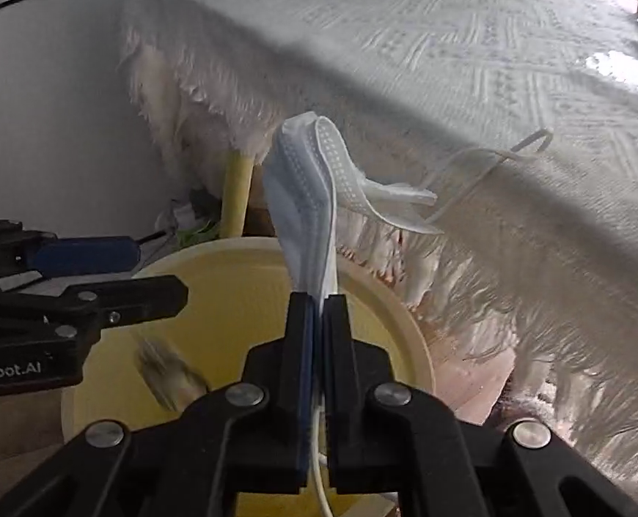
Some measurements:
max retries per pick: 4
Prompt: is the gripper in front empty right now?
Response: no, it's pinching a white face mask.

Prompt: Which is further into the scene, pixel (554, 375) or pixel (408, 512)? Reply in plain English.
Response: I'd go with pixel (554, 375).

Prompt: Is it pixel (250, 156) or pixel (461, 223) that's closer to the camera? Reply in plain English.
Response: It's pixel (461, 223).

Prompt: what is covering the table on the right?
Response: a pale, whitish cloth with a fringed edge is covering it.

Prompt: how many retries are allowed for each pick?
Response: up to 4 retries are allowed per pick.

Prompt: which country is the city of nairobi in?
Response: kenya

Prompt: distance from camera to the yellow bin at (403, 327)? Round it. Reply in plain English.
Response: Somewhere near 29 cm.

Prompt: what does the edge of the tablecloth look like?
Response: it has a shaggy fringe of loose threads hanging down.

